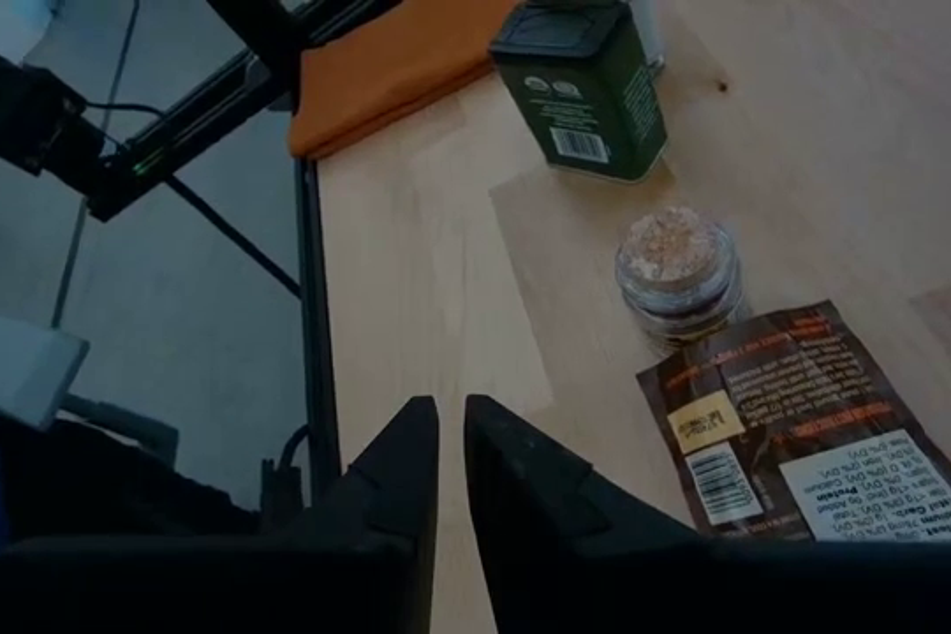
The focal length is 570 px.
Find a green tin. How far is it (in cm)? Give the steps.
Position in the image: (583, 80)
Endpoints: (519, 110), (650, 67)
Span in pixels = √((650 - 519)² + (110 - 67)²) = 138 px
Actual span ≈ 6.0 cm
Depth = focal length · actual span / span in pixels = 570 · 6.0 / 138 = 24.8 cm
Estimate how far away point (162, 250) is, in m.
2.077
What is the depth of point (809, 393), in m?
0.185
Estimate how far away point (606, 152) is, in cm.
26.8
